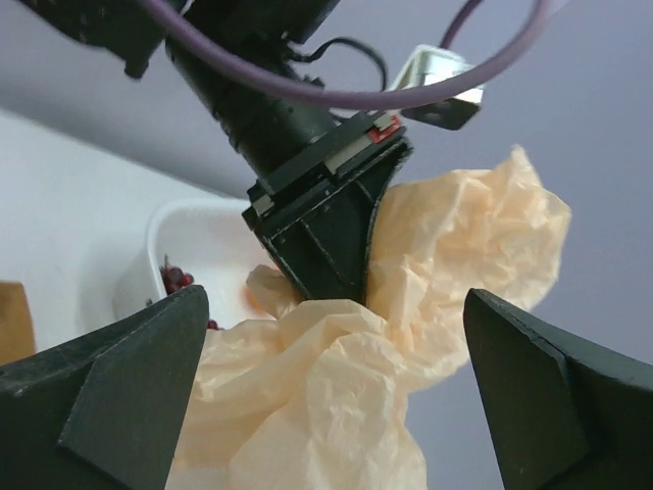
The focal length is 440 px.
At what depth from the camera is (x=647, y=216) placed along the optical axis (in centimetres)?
57.7

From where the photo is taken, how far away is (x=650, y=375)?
76mm

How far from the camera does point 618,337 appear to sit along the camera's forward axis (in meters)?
0.567

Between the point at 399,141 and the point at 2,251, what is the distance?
521 millimetres

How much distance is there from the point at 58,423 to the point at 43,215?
24.57 inches

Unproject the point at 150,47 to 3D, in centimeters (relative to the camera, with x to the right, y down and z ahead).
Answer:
(-9.1, -10.3, 23.2)

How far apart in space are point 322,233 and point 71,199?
0.542m

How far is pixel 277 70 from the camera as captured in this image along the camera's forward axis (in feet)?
0.824

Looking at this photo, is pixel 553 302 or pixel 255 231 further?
pixel 553 302

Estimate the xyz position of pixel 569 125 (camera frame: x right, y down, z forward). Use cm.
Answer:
(38.5, -18.9, 67.9)

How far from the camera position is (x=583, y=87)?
2.224ft

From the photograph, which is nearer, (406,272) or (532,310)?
(406,272)

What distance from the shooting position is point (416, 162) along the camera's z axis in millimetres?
866

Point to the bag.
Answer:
[322, 407]

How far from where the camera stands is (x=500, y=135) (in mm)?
758

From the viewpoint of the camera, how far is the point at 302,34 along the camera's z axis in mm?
242

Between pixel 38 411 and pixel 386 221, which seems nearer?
pixel 38 411

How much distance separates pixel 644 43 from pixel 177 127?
74.4 centimetres
